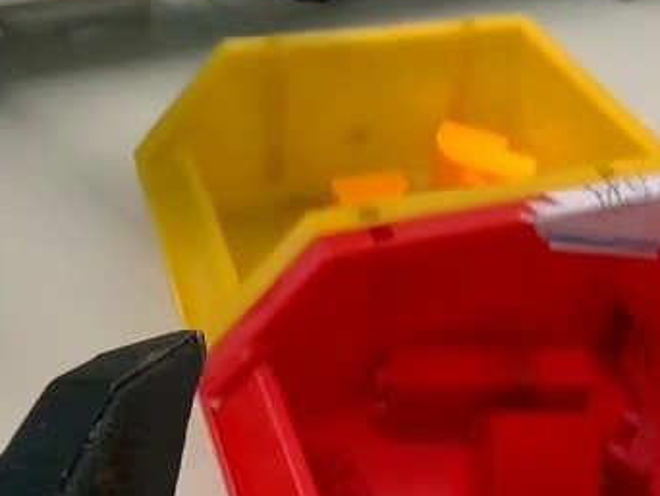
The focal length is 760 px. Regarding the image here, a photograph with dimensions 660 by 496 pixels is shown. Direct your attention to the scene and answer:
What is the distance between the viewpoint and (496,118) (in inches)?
13.95

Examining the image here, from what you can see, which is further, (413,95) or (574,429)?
(413,95)

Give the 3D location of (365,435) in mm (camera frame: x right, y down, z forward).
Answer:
(12, 65, 261)

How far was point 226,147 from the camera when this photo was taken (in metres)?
0.329

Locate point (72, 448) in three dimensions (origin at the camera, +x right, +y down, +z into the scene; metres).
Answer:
(-0.023, 0.018, 0.068)

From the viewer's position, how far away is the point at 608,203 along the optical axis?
0.816 feet

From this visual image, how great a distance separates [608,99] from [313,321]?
159 millimetres

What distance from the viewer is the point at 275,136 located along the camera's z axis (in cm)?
33.3

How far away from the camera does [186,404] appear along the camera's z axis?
96mm

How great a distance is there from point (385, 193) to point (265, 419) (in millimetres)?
128

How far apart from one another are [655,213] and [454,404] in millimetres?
96

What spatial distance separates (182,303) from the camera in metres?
0.271

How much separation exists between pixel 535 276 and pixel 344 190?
0.092 meters

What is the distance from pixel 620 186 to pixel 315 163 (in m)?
0.141

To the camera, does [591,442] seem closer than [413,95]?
Yes

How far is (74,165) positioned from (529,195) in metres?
0.227

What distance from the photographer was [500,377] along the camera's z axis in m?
0.254

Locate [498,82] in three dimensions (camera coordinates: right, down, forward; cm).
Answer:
(7.8, -7.6, 34.8)

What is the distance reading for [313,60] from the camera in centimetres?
31.8

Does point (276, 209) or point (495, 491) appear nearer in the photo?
point (495, 491)

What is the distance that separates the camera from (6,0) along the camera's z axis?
0.386 metres

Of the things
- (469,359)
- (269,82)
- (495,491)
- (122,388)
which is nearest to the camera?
(122,388)

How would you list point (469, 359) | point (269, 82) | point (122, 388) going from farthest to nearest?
point (269, 82), point (469, 359), point (122, 388)
